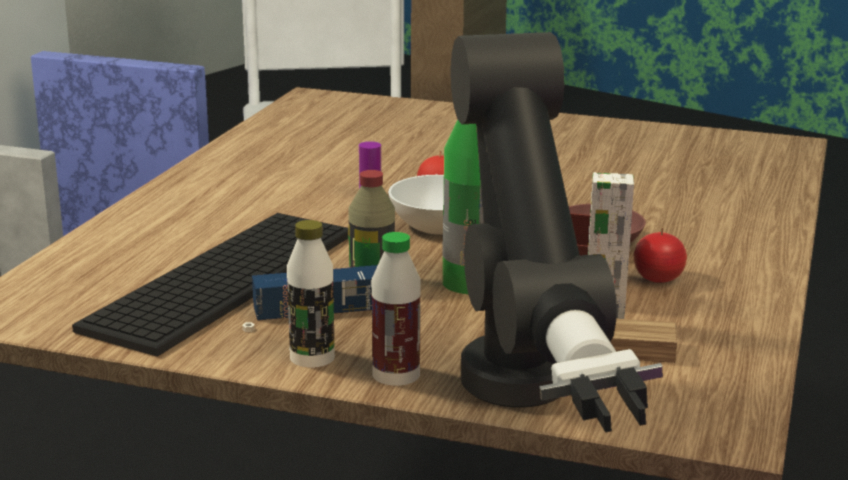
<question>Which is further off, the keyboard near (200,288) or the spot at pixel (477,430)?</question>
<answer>The keyboard near (200,288).</answer>
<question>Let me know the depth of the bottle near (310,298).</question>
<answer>Approx. 1.48 m.</answer>
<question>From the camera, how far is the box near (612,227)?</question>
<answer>Approx. 1.56 m.</answer>
